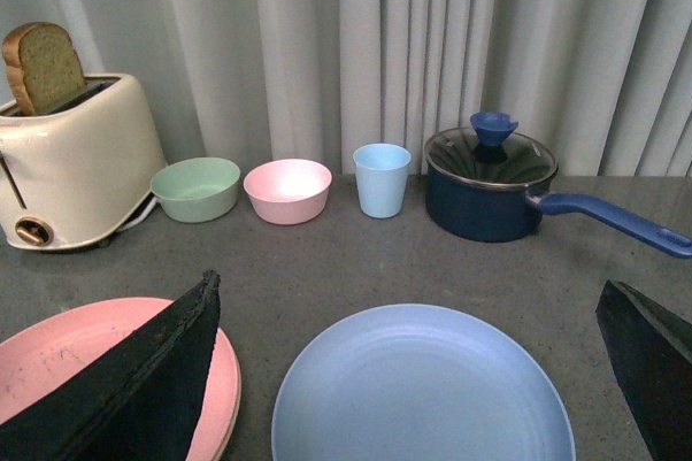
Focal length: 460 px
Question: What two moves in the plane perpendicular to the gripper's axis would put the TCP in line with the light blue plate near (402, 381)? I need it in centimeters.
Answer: 2 cm right, 27 cm down

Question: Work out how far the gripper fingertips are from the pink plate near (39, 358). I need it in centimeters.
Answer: 43 cm

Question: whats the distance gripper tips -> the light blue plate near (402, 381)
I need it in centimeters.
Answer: 33 cm

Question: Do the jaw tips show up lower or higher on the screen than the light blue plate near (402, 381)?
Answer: higher

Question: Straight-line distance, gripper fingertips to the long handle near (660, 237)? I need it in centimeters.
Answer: 42 cm

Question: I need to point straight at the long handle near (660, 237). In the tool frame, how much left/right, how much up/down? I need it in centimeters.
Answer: 27 cm right, 18 cm down

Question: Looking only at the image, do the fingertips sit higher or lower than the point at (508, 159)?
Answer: lower

